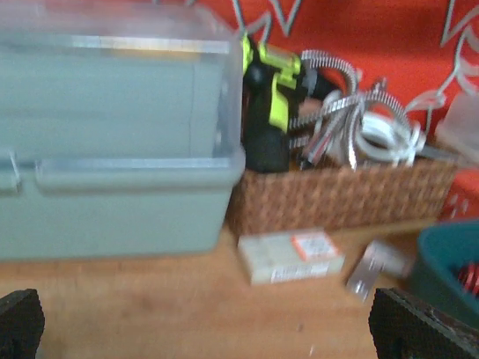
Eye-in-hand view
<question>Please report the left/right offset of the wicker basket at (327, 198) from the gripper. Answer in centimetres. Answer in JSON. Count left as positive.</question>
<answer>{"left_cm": -12.6}</answer>
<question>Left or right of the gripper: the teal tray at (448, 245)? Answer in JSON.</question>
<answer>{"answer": "right"}</answer>
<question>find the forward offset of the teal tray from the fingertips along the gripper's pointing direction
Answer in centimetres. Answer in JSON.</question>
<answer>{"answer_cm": 20.4}</answer>
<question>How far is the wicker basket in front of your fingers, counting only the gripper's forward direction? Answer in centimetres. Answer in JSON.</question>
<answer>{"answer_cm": 24.6}</answer>
